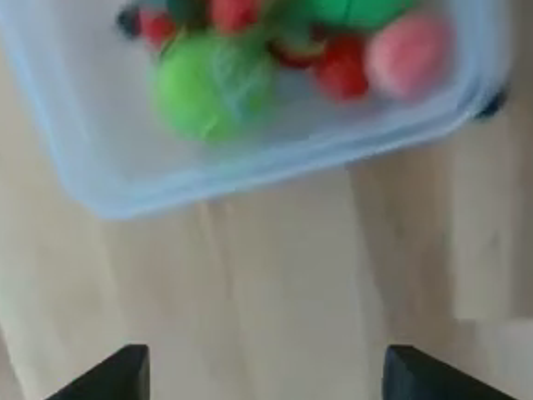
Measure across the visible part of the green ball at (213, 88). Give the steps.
True size ≈ 4.9 cm
Edges: (156, 88), (272, 88)
Apparent size = 272 − 156 = 116 px
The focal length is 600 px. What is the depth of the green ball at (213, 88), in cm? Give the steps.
Distance from the camera = focal length × true size ÷ apparent size = 600 × 4.9 ÷ 116 = 25.3 cm
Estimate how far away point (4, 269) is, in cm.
36.5
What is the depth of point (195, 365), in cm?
35.2
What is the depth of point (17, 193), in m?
0.341
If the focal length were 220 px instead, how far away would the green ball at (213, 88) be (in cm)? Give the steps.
Distance from the camera = focal length × true size ÷ apparent size = 220 × 4.9 ÷ 116 = 9.3 cm
